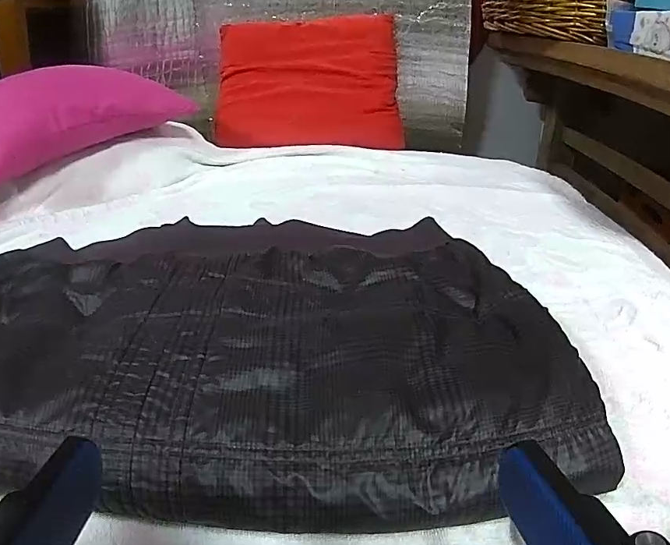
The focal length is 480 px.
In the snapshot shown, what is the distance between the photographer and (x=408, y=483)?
0.212 m

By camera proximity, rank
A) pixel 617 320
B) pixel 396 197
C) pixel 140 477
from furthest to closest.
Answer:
pixel 396 197
pixel 617 320
pixel 140 477

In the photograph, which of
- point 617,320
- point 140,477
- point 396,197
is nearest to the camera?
point 140,477

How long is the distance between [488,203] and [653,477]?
46.6 centimetres

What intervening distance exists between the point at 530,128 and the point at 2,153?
1.222 m

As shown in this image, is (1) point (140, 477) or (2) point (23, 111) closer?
(1) point (140, 477)

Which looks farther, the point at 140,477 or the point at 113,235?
the point at 113,235

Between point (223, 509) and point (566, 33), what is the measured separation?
0.856 meters

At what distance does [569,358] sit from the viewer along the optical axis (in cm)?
27.6

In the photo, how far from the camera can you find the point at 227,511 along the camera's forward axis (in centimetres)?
20.7

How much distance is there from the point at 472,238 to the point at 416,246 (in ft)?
0.404

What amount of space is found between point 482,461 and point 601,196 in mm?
1006

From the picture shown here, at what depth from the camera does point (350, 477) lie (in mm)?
212

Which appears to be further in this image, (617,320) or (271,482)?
(617,320)

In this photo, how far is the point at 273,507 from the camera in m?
0.207

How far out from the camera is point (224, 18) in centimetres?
104.9

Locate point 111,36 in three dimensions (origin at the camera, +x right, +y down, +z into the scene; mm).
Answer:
(-563, -625, 1041)

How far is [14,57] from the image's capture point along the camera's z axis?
0.855 m

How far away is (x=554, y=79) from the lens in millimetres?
1080

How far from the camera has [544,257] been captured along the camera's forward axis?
1.693 feet

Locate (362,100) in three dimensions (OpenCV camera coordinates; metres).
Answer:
(0.063, -0.367, 0.983)

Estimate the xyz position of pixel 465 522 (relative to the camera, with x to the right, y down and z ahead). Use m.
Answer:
(0.069, 0.127, 0.216)

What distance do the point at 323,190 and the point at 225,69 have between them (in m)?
0.552
